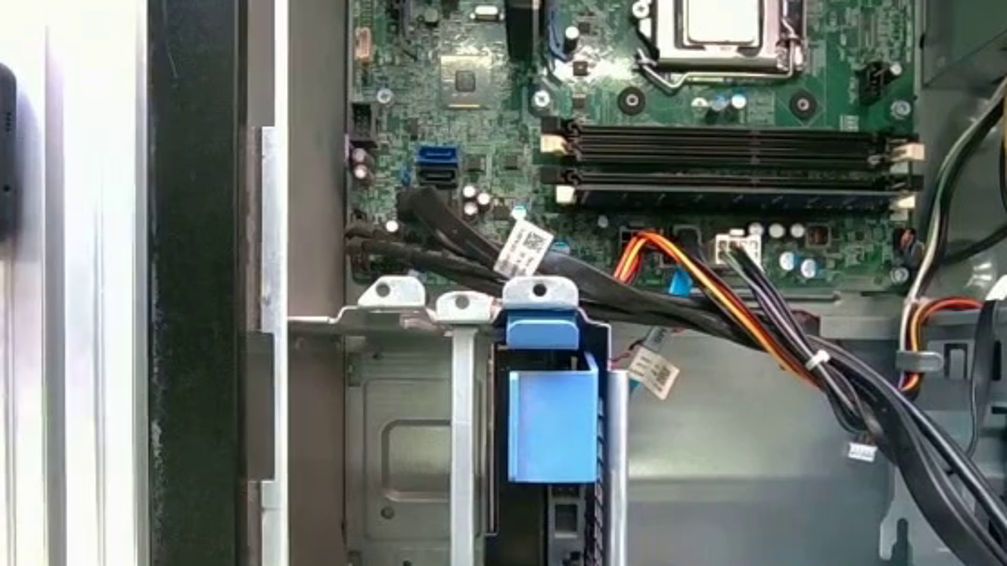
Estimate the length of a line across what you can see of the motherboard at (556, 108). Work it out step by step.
Actual span ≈ 24.3 cm
Edges: (349, 108), (915, 108)
Span in pixels = 915 - 349 = 566 px
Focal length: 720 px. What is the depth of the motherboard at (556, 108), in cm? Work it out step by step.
Depth = focal length * actual span / span in pixels = 720 * 24.3 / 566 = 30.9 cm
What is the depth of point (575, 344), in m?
0.165
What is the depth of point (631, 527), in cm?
32.9
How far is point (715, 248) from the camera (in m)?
0.289
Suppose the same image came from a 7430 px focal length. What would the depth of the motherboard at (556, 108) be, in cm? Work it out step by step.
Depth = focal length * actual span / span in pixels = 7430 * 24.3 / 566 = 319.0 cm
